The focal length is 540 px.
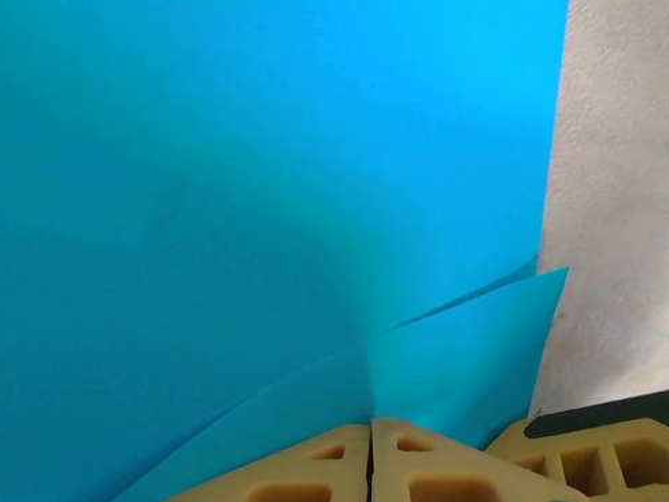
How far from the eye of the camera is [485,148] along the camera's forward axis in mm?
89

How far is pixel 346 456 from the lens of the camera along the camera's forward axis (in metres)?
0.077

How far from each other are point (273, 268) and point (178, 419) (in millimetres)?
22

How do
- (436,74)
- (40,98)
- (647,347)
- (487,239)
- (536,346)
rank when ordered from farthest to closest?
(647,347)
(536,346)
(487,239)
(436,74)
(40,98)

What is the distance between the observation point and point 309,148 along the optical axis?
0.220 feet

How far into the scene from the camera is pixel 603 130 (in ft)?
0.367

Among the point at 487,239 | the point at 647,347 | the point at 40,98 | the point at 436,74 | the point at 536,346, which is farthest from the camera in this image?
the point at 647,347

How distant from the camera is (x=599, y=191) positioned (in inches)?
4.71

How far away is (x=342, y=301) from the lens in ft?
0.259

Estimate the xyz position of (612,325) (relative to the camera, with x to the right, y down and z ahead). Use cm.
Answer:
(8.1, 2.2, 15.0)

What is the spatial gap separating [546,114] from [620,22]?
0.027 metres

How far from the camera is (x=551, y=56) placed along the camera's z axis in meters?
0.093

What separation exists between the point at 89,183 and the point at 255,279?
23 mm

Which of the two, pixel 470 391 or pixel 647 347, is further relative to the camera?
pixel 647 347

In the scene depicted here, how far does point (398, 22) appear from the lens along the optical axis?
0.069 metres

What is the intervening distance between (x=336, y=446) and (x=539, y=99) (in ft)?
0.226

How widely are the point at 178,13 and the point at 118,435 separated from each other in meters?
0.047

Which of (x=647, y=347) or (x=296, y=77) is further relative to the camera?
(x=647, y=347)

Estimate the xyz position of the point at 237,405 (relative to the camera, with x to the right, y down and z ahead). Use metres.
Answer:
(-0.013, 0.021, 0.073)

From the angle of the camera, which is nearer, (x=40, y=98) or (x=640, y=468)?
(x=40, y=98)

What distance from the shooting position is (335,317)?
0.259 ft

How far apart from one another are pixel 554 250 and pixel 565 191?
13 mm

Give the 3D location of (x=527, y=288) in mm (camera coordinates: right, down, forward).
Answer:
(40, 8, 110)
